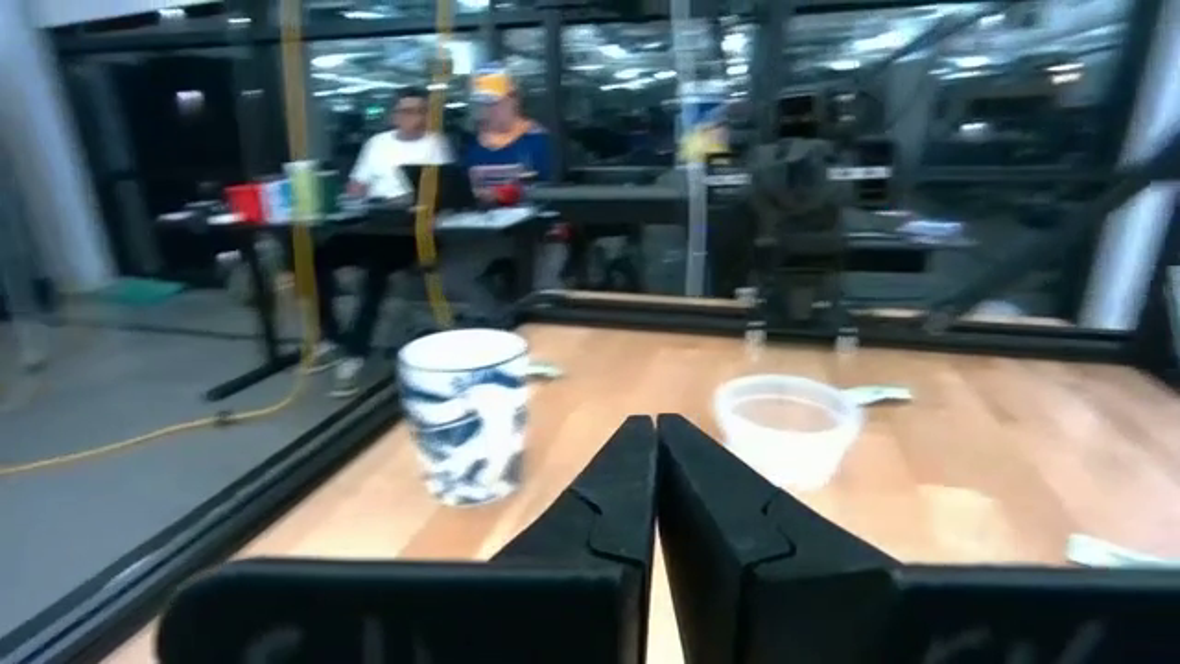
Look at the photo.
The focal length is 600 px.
The maximum extent of the blue-and-white mug @ 461,366 is roughly 13 centimeters.
The width of the blue-and-white mug @ 461,366 is 8 centimeters.
The blue-and-white mug @ 461,366 sits 38 centimeters from the camera.
